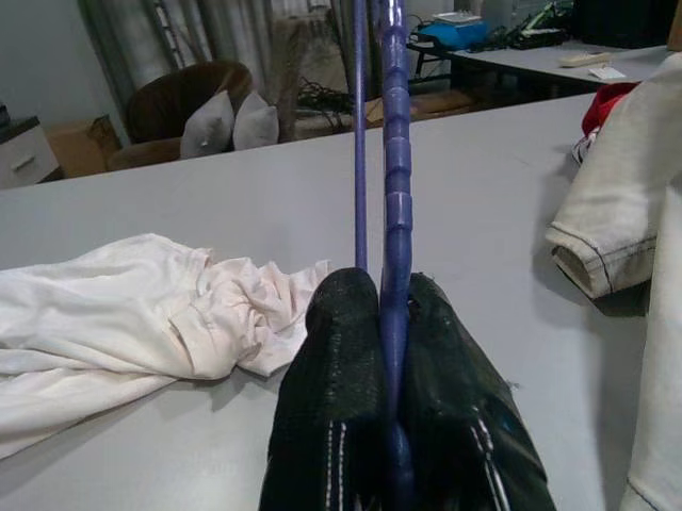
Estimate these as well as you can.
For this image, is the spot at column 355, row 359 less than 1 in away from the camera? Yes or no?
no
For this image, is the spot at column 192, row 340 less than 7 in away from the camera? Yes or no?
no
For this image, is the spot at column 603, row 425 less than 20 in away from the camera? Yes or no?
yes
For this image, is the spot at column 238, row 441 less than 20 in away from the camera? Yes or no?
yes
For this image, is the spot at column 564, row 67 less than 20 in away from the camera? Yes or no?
no
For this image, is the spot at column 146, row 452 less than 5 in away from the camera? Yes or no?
no
